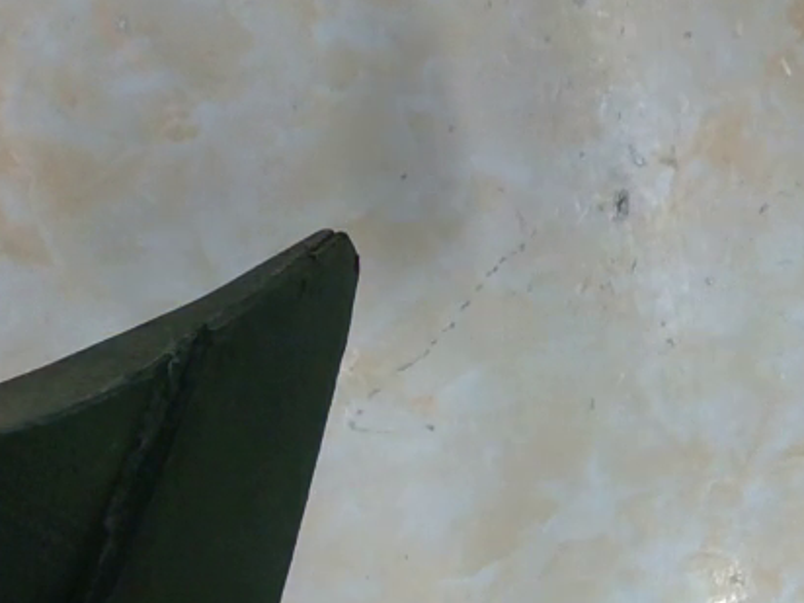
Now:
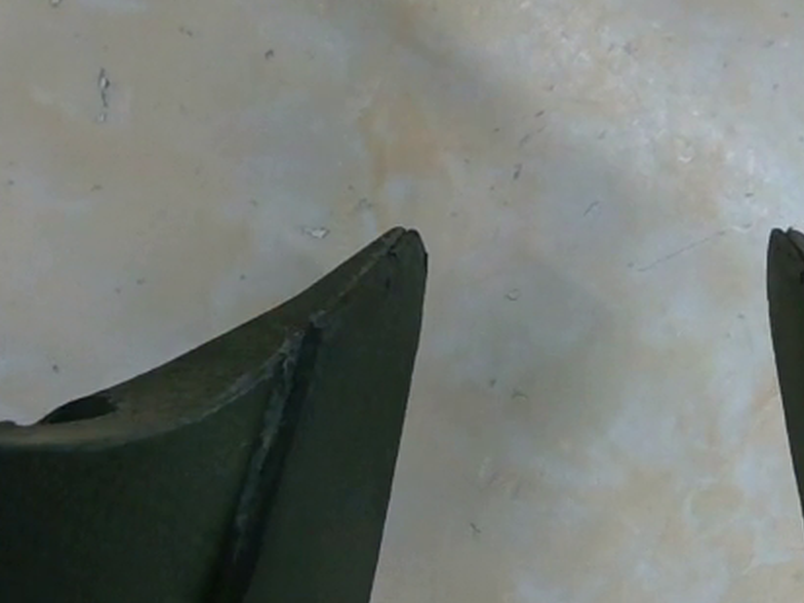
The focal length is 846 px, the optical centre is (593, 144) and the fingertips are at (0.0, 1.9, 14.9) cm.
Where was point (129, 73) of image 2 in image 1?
out of view
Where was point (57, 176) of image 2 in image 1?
[532, 15]
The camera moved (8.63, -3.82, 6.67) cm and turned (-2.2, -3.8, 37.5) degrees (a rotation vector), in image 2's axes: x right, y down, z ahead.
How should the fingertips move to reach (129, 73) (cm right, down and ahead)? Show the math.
In image 1: out of view, so can't triangulate
Depth ≈ 17.7 cm
Right of the camera = (x - centre x) * depth / focal length = (129 - 593) * 17.7 / 846 = -9.7 cm
Down from the camera = (y - centre y) * depth / focal length = (73 - 144) * 17.7 / 846 = -1.5 cm
From the fingertips = (right, down, depth) - fingertips = (-9.7, -1.5, 17.7) - (0.0, 1.9, 14.9) = (-9.7, -3.4, 2.8) cm
Between the fingers? no
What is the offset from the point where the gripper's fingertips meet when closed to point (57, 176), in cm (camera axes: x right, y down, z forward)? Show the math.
In image 1: (532, 15)
Lens distortion: small
Without the rotation = (532, 15) rotated by (2.2, 3.8, -37.5) degrees = (508, 31)
Shift in x = 508 - 57 = 451 px
Pixels from centre = 508 - 593 = -85 px
Depth = (focal length * move right - pixels from centre * move ahead) / shift = (846 * 8.63 - (-85) * 6.67) / 451 = (7300.98 - (-566.95)) / 451 = 7867.93 / 451 = 17.4 cm
Right of the camera = (x - centre x) * depth / focal length = (57 - 593) * 17.4 / 846 = -11.0 cm
Down from the camera = (y - centre y) * depth / focal length = (176 - 144) * 17.4 / 846 = 0.7 cm
From the fingertips = (right, down, depth) - fingertips = (-11.0, 0.7, 17.4) - (0.0, 1.9, 14.9) = (-11.0, -1.2, 2.5) cm
Between the fingers? no
